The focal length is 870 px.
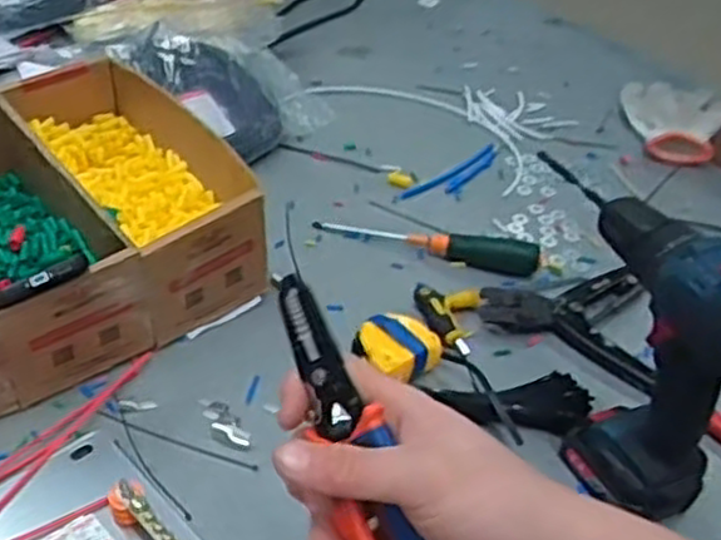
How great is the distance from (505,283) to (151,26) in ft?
1.74

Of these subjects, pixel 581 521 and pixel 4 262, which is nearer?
pixel 581 521

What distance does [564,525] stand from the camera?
1.185ft

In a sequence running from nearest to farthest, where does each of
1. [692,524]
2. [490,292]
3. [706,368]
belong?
[706,368] → [692,524] → [490,292]

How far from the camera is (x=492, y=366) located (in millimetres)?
809

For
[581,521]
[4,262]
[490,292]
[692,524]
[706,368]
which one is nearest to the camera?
[581,521]

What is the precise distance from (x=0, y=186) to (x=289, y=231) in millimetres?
312

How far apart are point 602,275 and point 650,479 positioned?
31.4cm

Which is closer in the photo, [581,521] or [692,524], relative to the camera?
[581,521]

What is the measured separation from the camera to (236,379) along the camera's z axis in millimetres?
749

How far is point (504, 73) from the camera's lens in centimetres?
128.0

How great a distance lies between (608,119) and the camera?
4.023 feet

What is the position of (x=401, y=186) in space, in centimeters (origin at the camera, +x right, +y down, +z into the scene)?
(4.5, -9.4, 103.0)

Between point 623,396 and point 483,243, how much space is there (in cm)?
22.6

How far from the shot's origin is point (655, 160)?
3.818 feet

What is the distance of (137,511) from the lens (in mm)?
585

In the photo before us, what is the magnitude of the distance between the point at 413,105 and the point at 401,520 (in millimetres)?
932

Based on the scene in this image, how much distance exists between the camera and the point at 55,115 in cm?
90.8

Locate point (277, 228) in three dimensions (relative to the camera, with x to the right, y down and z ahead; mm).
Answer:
(-91, -43, 940)

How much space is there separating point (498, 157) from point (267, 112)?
11.38 inches

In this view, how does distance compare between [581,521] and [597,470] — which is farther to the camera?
[597,470]

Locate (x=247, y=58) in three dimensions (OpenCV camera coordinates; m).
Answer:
(-0.142, -0.259, 1.094)

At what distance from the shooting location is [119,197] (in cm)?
85.4
